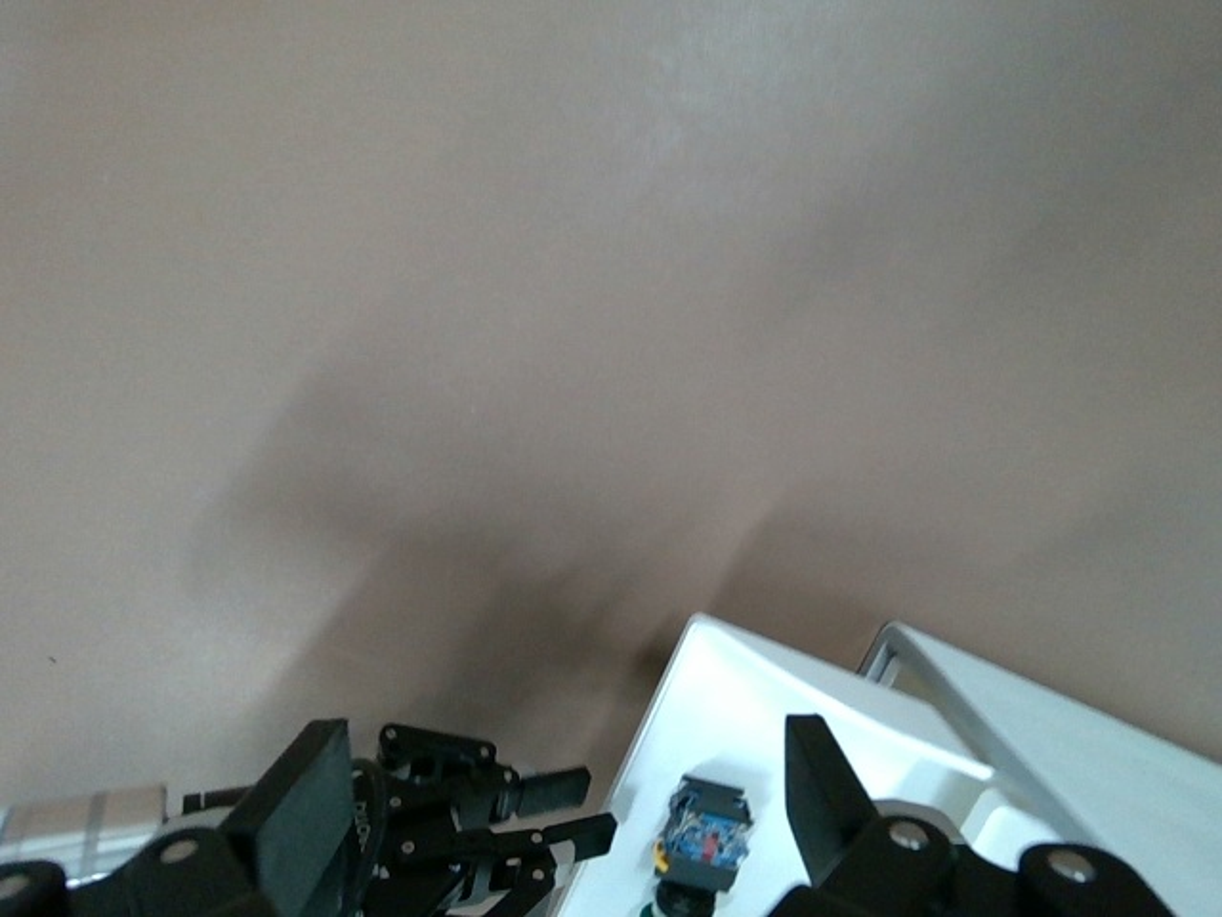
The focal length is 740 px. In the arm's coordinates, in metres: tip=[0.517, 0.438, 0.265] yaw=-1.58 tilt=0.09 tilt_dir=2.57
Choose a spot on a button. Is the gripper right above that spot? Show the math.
Button: at (705, 837)
Where the gripper would land: (614, 478)
Error right in the image: about 0.044 m
Error up in the image: about -0.148 m
Image right, in the arm's axes = (cos(yaw), sin(yaw)) = (cos(-1.58), sin(-1.58)) = (-0.009, -1.000)
Image up, in the arm's axes = (-sin(yaw), cos(yaw)) = (1.000, -0.009)
Move = error right * image right + error up * image up = 0.044 * (-0.009, -1.000) + (-0.148) * (1.000, -0.009) = (-0.148, -0.043) m
New position = tip + move = (0.517, 0.438) + (-0.148, -0.043) = (0.369, 0.395) m
Distance to move = sqrt((-0.148)^2 + (-0.043)^2) = 0.154 m
Lined up (within 0.02 m)? 0.154 >= 0.02, so no
